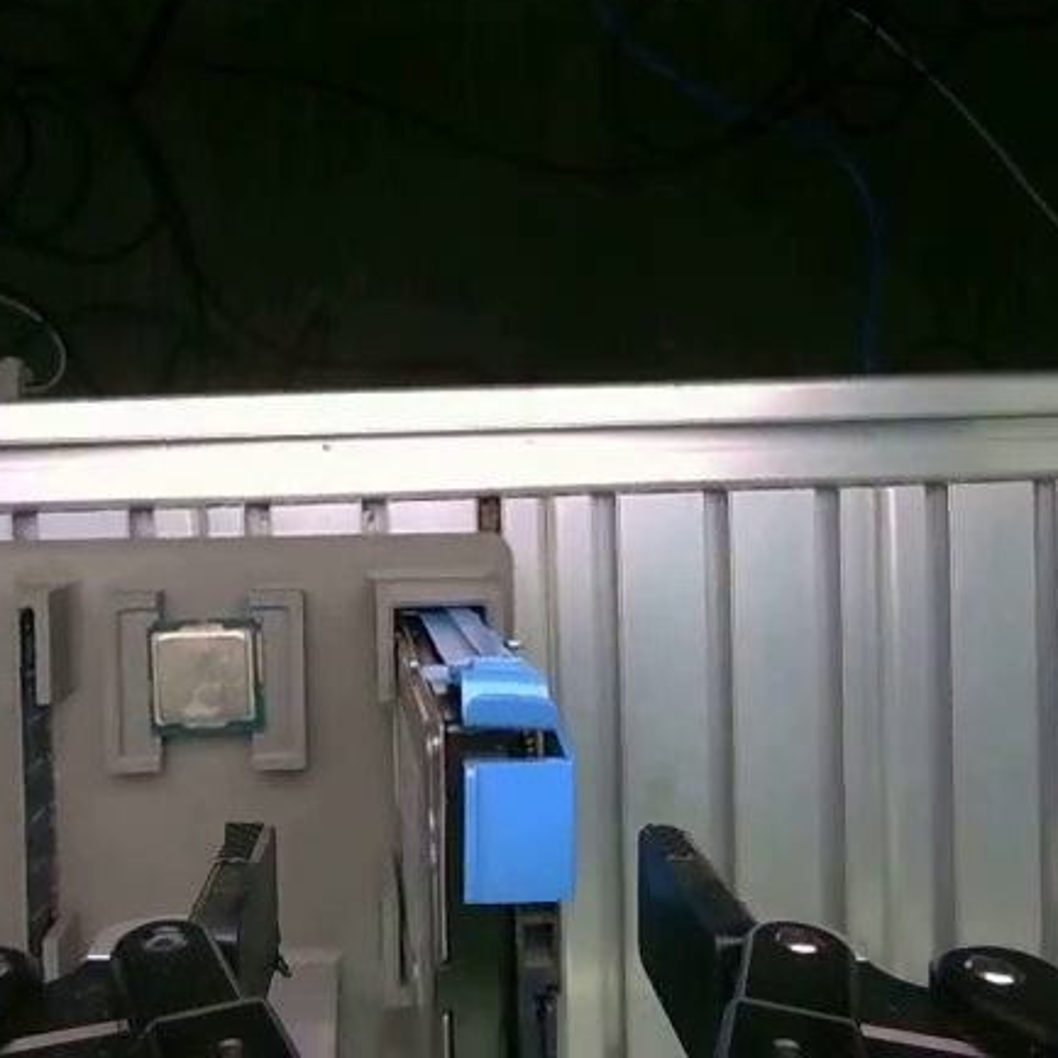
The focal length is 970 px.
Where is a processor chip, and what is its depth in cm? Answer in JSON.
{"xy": [201, 660], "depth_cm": 31.2}
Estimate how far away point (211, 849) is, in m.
0.33
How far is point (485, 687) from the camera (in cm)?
17.7
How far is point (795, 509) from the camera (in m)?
0.34
